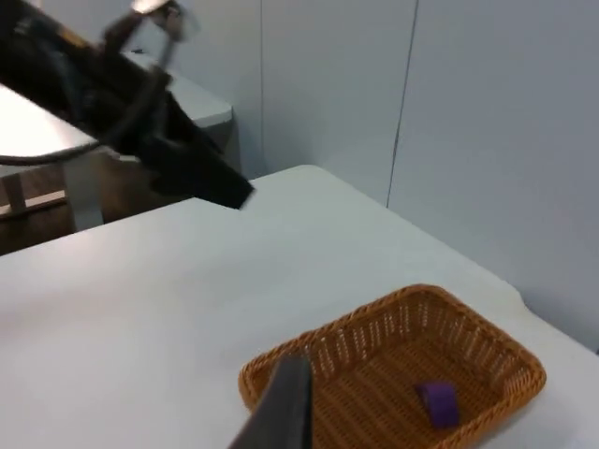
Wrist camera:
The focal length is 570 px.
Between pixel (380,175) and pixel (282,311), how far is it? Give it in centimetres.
approximately 36.0 cm
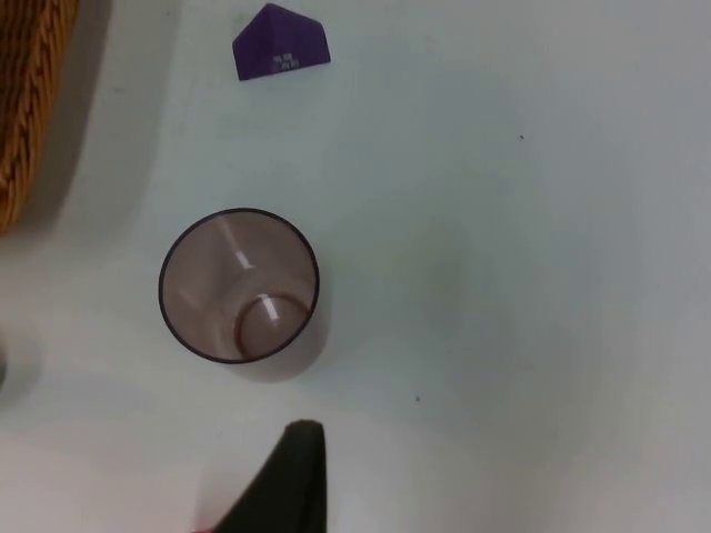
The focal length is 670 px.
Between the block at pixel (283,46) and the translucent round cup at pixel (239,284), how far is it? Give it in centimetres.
approximately 15.3 cm
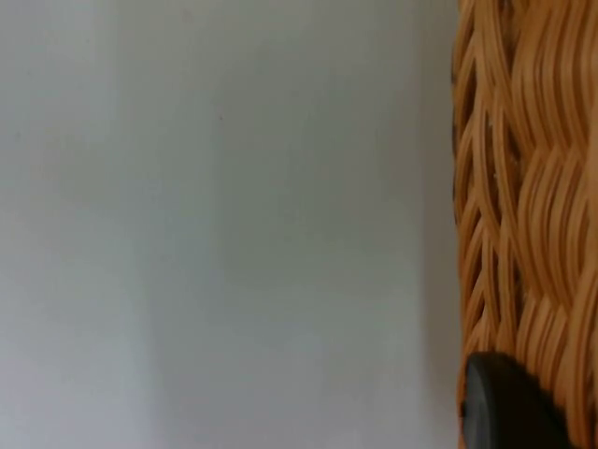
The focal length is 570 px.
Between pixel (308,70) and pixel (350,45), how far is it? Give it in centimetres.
approximately 1.8 cm
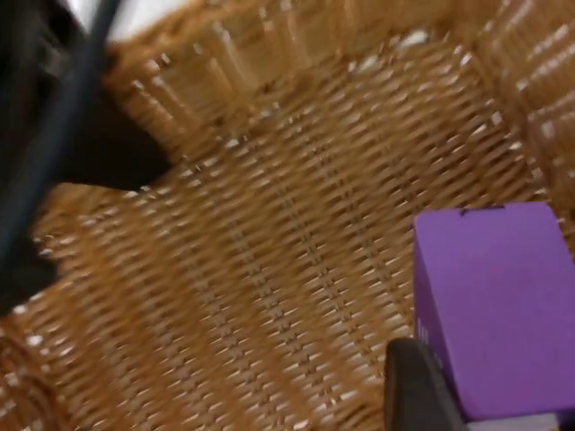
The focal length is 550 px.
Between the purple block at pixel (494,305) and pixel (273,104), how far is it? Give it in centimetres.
approximately 18.6 cm
